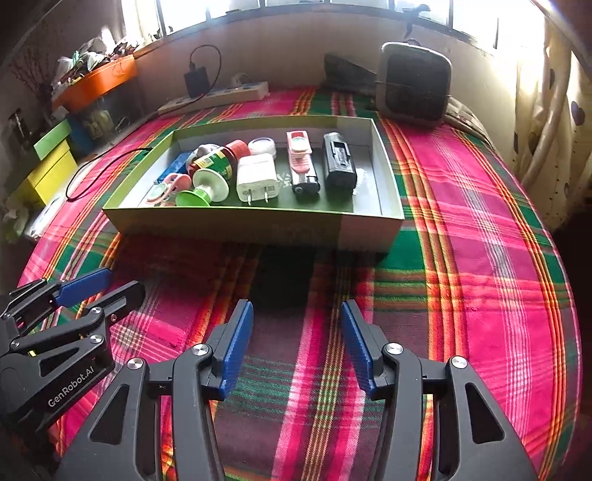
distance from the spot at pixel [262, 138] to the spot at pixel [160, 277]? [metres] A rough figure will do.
~0.17 metres.
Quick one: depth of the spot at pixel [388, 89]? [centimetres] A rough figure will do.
~26 centimetres.
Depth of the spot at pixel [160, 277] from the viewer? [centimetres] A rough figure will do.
~15 centimetres.
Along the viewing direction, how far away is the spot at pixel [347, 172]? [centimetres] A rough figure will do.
~17 centimetres.
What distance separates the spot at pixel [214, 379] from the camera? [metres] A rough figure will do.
~0.07 metres.
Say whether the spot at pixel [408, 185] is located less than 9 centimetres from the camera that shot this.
No.
